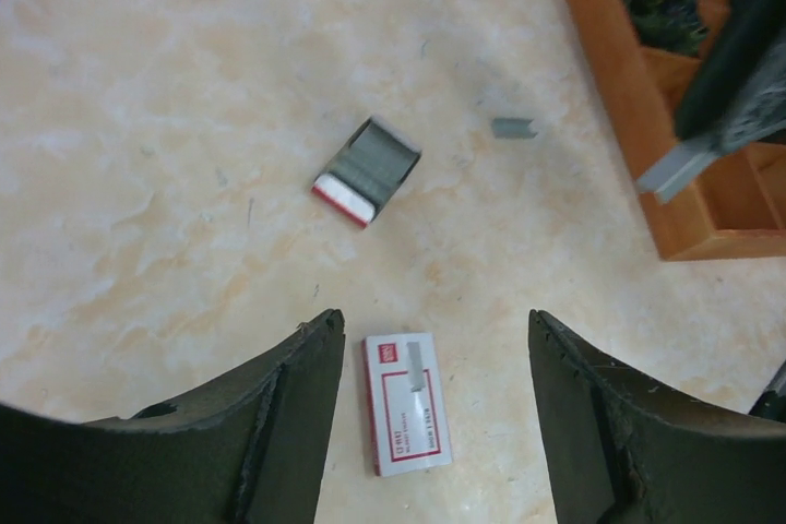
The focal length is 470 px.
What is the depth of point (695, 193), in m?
0.344
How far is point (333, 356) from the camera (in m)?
0.134
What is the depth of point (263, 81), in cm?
29.0
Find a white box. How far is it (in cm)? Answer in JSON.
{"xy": [412, 448], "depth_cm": 23.3}
